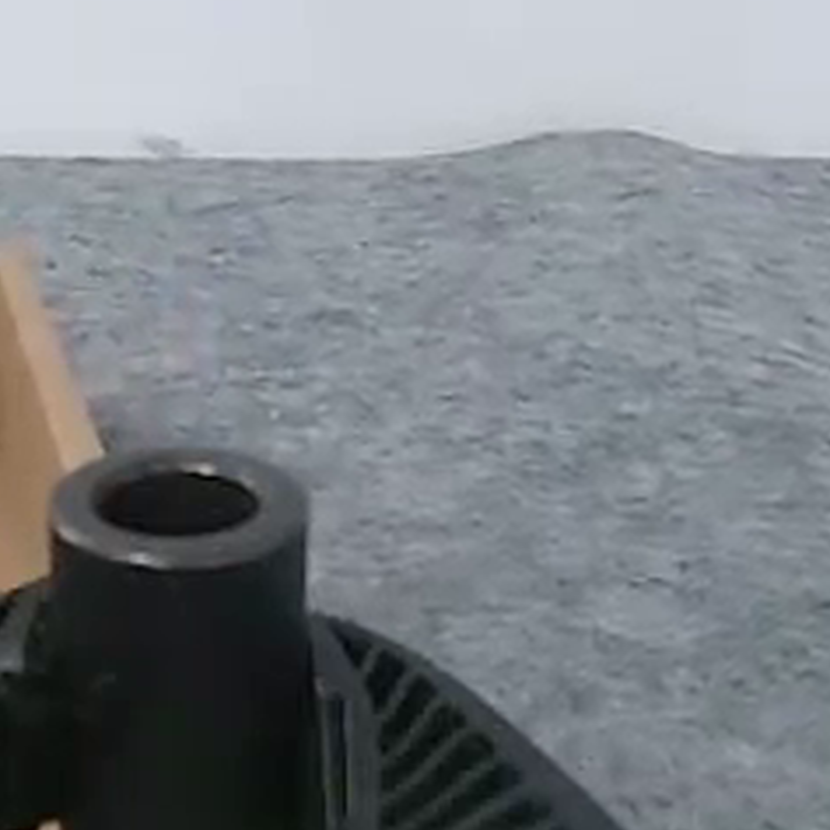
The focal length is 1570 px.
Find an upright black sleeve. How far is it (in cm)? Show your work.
Pixel: (180, 590)
Opposite edges: (61, 714), (309, 714)
Apparent span = 309 − 61 = 248 px
Real span ≈ 1.8 cm
Distance = focal length × real span ÷ apparent span = 1570 × 1.8 ÷ 248 = 11.4 cm
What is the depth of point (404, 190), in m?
0.409
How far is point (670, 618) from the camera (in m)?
0.248
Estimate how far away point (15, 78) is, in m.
0.428
